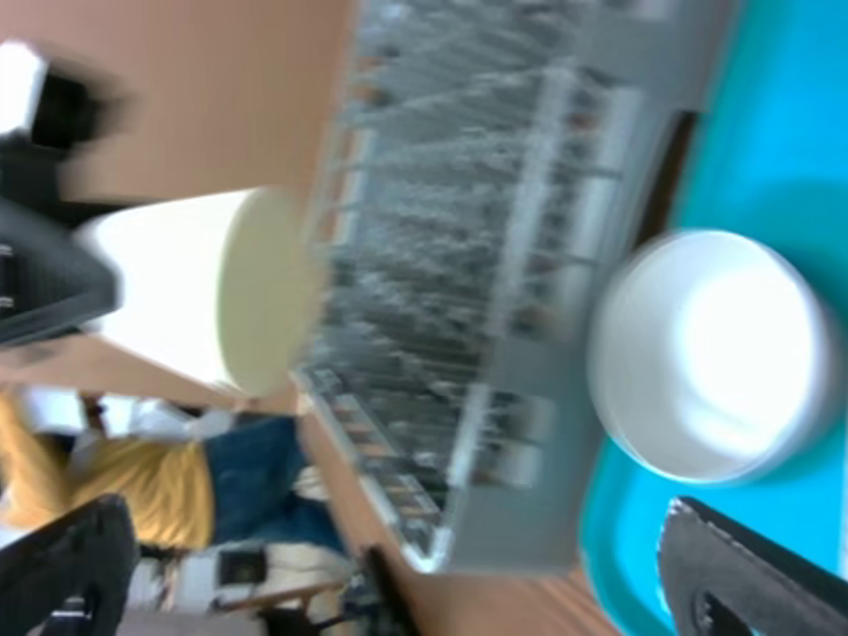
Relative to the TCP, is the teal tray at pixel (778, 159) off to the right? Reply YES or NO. YES
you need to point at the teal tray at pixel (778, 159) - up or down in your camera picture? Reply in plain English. That's a move up.
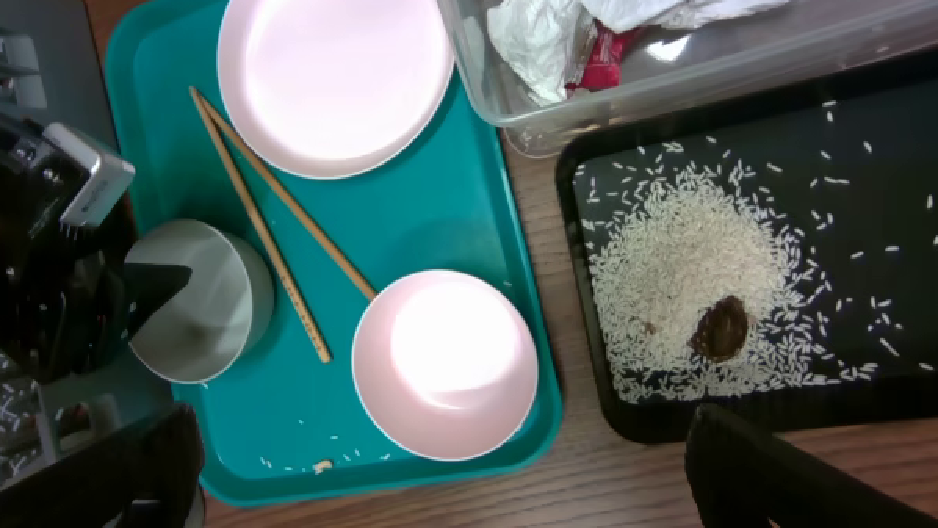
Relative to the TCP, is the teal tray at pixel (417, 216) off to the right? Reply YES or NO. NO
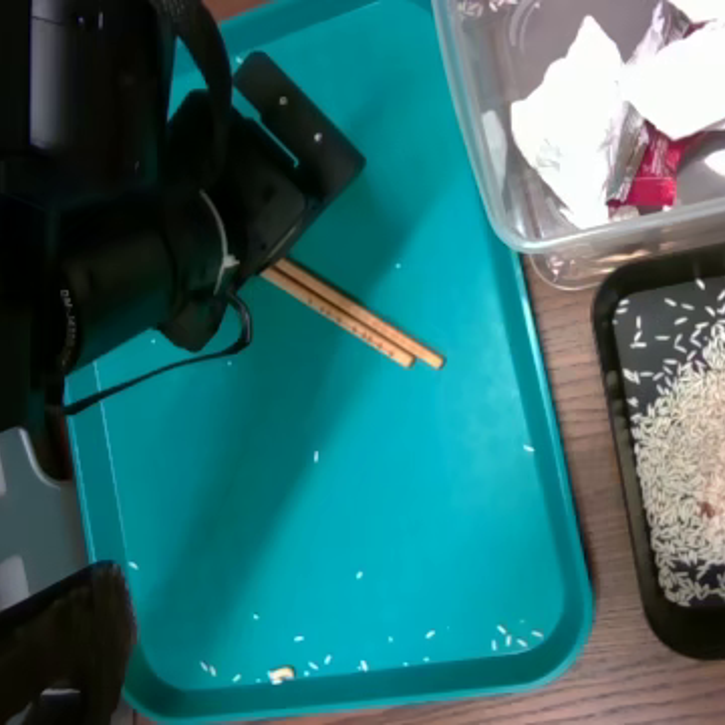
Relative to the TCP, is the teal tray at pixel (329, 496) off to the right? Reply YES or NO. NO
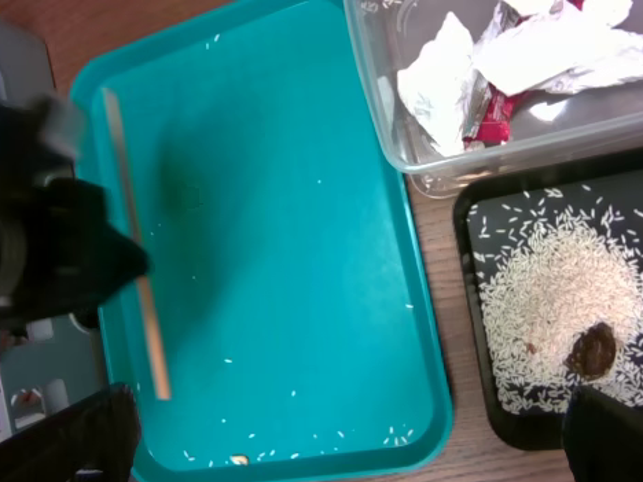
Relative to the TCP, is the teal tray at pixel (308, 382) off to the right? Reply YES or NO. NO
